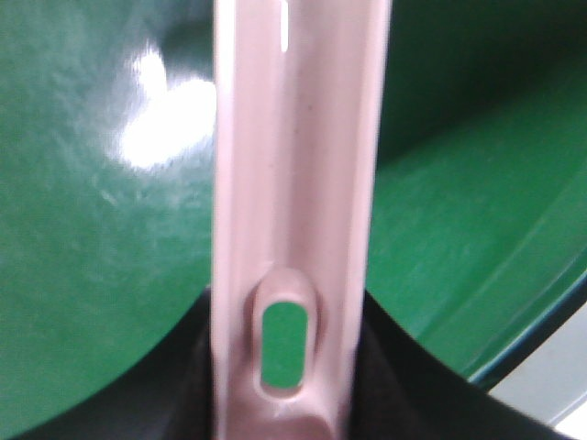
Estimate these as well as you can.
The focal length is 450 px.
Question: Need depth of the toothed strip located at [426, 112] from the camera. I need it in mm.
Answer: not found

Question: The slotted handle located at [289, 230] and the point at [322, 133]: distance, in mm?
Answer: 25 mm

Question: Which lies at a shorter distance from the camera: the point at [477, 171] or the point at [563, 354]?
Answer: the point at [477, 171]

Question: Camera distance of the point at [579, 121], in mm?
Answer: 166 mm

